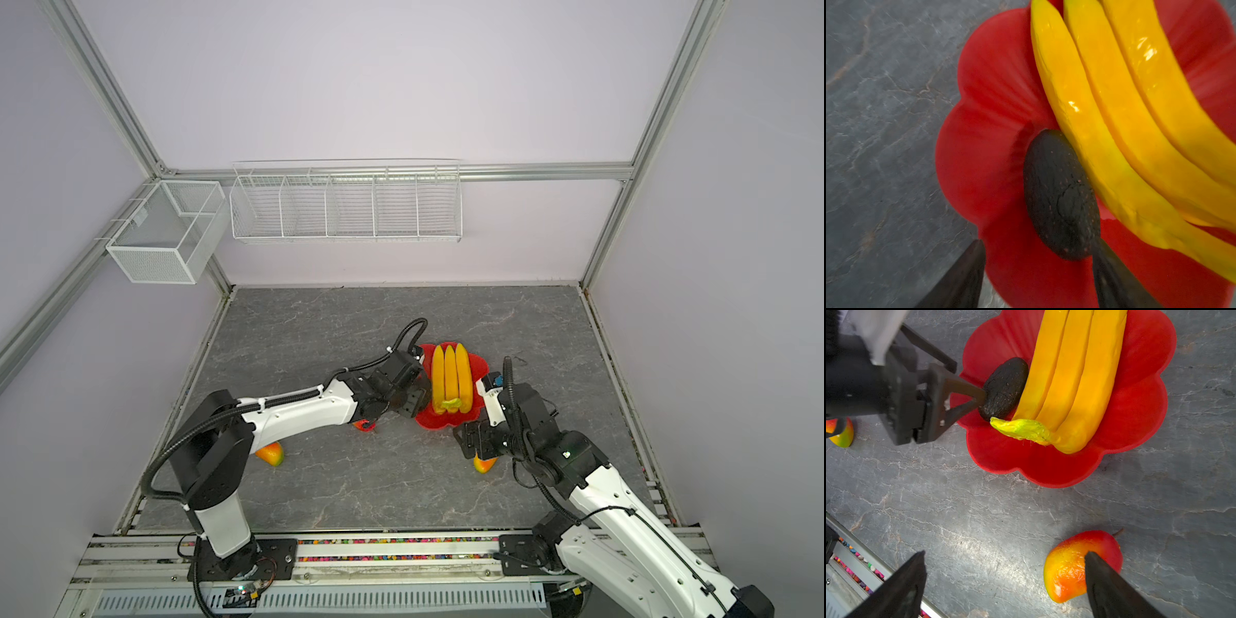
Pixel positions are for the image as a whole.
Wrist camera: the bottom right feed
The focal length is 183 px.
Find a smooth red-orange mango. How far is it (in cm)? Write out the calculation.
Pixel: (1066, 572)
Edges: (1044, 584), (1117, 541)
Size in the image = √((1117 - 1044)² + (584 - 541)²) = 85 px
Actual size ≈ 8.1 cm
Depth = focal length · actual size / size in the image = 183 · 8.1 / 85 = 17.4 cm
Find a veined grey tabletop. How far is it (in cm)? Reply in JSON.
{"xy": [995, 512], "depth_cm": 25.4}
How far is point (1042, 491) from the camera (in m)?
0.238
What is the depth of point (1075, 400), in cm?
21.1
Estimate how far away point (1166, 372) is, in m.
0.219
